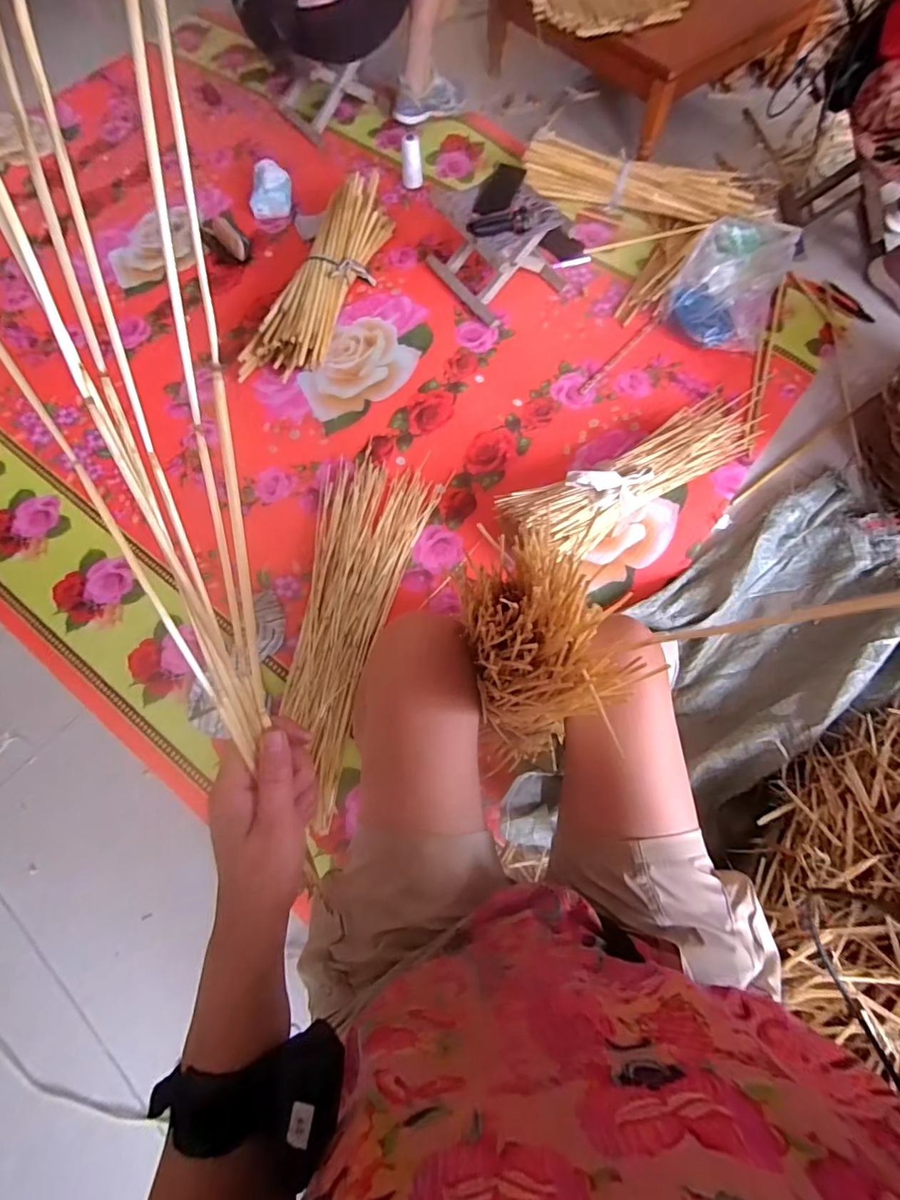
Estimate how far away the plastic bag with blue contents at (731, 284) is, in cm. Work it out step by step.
Opposite edges: (758, 219), (702, 348)
Physical size ≈ 33.7 cm
Size in the image = √((758 − 702)² + (348 − 219)²) = 141 px
Focal length ≈ 490 px
Depth = focal length × physical size / size in the image = 490 × 33.7 / 141 = 117.1 cm
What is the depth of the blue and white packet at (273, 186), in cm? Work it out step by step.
Opposite edges: (269, 158), (269, 222)
Physical size ≈ 17.5 cm
Size in the image = 222 − 158 = 64 px
Depth = focal length × physical size / size in the image = 490 × 17.5 / 64 = 134.0 cm
